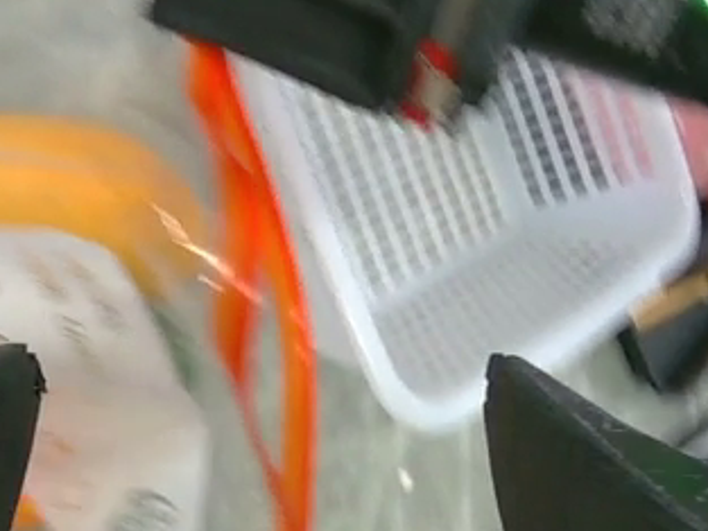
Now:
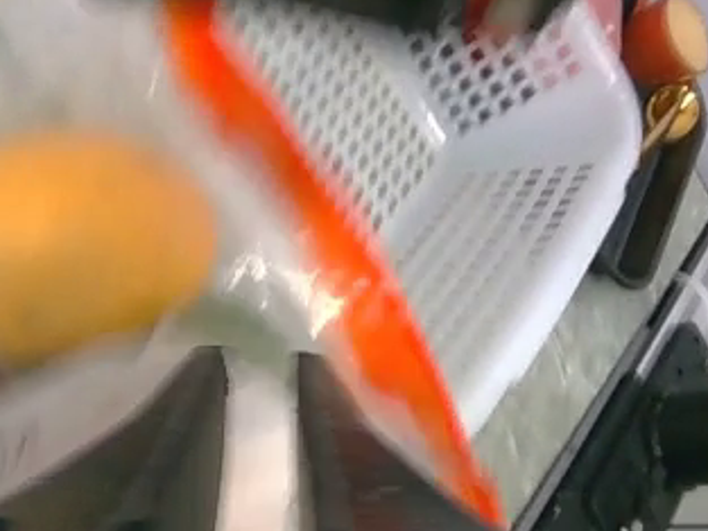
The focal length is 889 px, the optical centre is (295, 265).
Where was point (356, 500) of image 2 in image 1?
on the gripper
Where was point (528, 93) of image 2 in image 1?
[602, 186]
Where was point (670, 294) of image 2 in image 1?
out of view
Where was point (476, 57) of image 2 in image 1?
[561, 136]
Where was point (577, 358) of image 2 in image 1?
hidden
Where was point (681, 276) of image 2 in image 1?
out of view
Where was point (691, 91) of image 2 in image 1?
out of view
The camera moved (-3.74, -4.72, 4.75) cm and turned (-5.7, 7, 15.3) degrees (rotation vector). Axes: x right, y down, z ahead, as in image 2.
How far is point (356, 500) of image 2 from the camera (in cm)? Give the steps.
Match in image 1: it moves with the camera, so can't triangulate
Depth by eye ≈ 8.4 cm
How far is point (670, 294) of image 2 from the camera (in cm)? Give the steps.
Match in image 1: out of view, so can't triangulate
Depth by eye ≈ 66.2 cm
